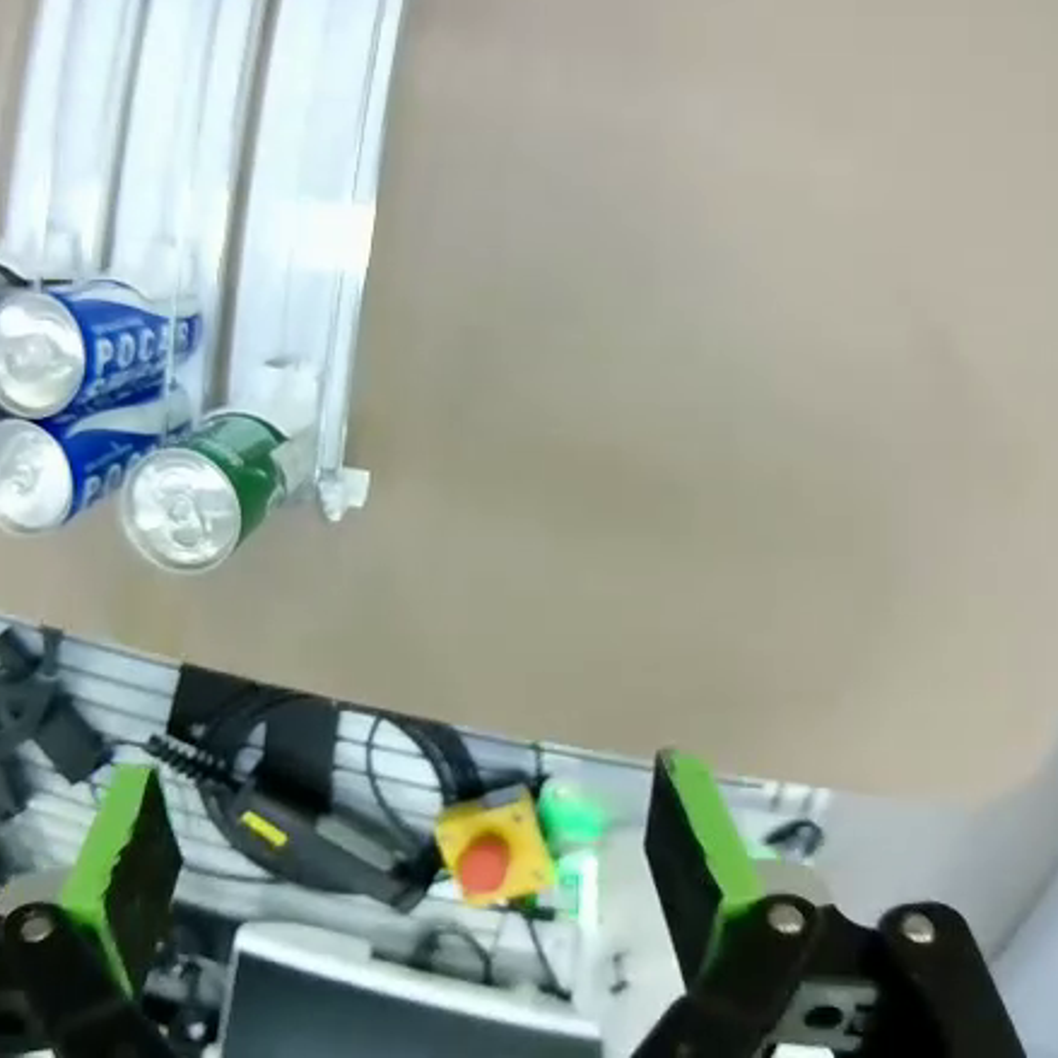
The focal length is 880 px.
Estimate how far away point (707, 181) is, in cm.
40.3
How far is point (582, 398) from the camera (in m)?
0.444
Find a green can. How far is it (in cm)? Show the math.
Location: (201, 492)
Edge pixels: (168, 446), (249, 535)
Apparent span = sqrt((249 - 168)^2 + (535 - 446)^2) = 120 px
Actual span ≈ 4.7 cm
Distance = focal length * actual span / apparent span = 880 * 4.7 / 120 = 34.5 cm
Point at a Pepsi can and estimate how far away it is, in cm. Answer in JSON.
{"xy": [83, 348], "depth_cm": 32.5}
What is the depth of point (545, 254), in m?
0.425
